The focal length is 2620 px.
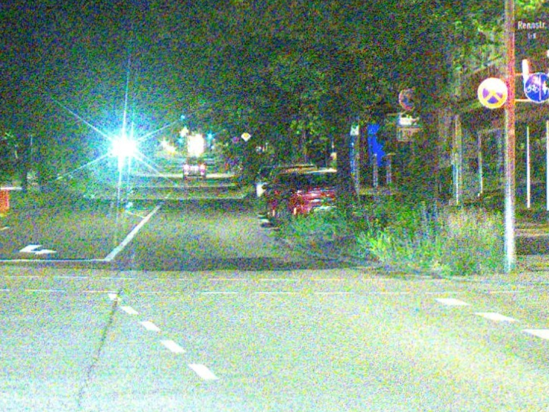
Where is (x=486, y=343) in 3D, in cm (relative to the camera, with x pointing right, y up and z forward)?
(188, -121, 2345)

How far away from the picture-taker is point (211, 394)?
57.7 ft

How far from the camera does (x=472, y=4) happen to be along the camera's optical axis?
42107 millimetres

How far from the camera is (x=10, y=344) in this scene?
73.5 feet

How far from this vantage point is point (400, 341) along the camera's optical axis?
23.6m

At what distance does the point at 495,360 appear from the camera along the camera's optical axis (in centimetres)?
2147

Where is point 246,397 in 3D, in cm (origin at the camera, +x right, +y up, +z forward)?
(-18, -126, 1735)

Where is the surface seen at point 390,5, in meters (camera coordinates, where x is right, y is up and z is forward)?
(1.92, 3.31, 43.90)

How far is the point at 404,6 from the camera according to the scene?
4175 centimetres

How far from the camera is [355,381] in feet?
62.4

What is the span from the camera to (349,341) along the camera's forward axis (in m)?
23.5

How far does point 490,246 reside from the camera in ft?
121
